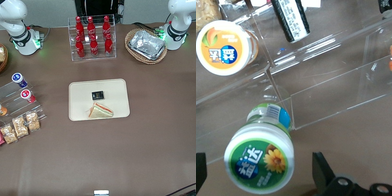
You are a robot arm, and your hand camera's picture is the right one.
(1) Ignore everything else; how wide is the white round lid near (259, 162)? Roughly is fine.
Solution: 5 centimetres.
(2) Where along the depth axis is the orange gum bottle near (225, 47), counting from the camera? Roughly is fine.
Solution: 18 centimetres.
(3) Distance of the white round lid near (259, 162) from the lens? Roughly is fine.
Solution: 14 centimetres.
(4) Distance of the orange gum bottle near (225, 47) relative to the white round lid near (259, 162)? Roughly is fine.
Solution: 11 centimetres.
